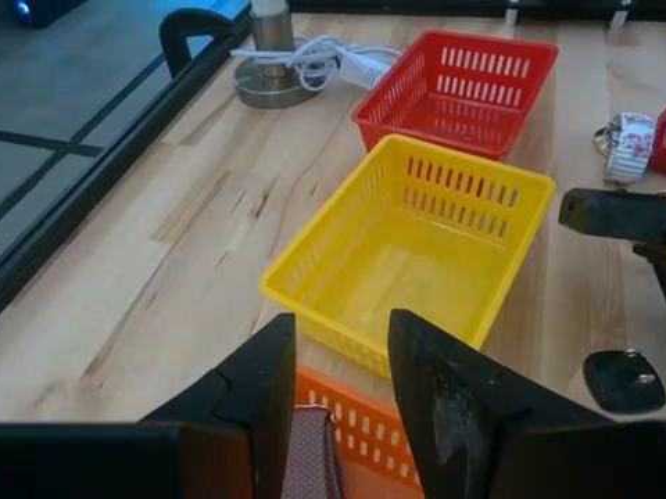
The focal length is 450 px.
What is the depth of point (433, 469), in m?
0.08
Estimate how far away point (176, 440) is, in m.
0.03
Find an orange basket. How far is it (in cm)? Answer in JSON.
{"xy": [372, 438], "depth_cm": 20.6}
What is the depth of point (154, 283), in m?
0.33
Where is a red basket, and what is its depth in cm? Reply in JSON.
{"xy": [455, 94], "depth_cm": 41.8}
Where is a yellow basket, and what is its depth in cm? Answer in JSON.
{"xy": [418, 236], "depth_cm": 31.8}
